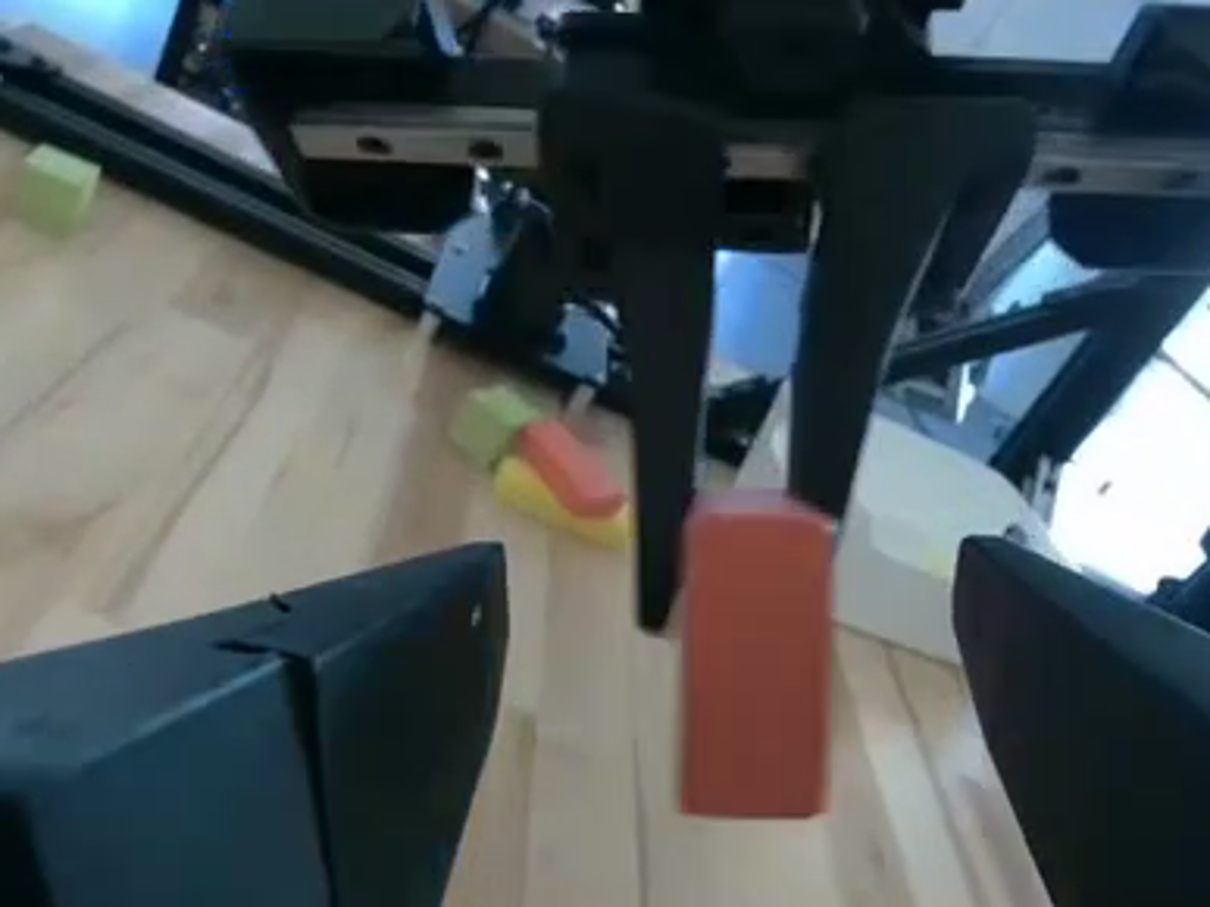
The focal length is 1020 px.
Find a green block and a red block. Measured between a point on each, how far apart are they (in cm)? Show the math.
Green block: at (57, 179), depth ≈ 50.4 cm
Red block: at (551, 448), depth ≈ 53.1 cm
Difference in the image plane ≈ 28.1 cm
Depth difference = 53.1 - 50.4 = 2.7 cm
Distance = √(difference in the image plane² + depth difference²) = √(28.1² + 2.7²) = 28.2 cm
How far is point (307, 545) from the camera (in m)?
0.42
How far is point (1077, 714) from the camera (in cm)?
8.2
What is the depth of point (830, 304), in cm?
15.2
